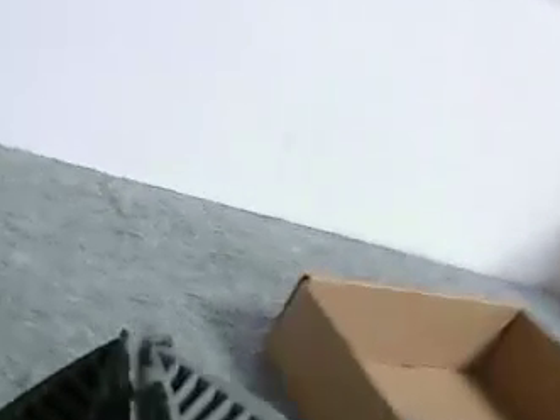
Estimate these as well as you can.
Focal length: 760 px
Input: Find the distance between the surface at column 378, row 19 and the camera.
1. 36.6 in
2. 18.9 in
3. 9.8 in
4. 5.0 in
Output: 2
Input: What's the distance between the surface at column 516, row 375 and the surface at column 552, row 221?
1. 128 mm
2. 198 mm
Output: 2
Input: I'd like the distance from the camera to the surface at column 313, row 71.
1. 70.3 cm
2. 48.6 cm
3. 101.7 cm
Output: 2
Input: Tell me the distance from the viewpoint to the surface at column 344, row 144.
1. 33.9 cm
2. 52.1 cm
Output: 2
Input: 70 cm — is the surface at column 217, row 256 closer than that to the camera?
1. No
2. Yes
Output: 2
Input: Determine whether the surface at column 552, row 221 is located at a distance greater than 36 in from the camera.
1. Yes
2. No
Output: 2
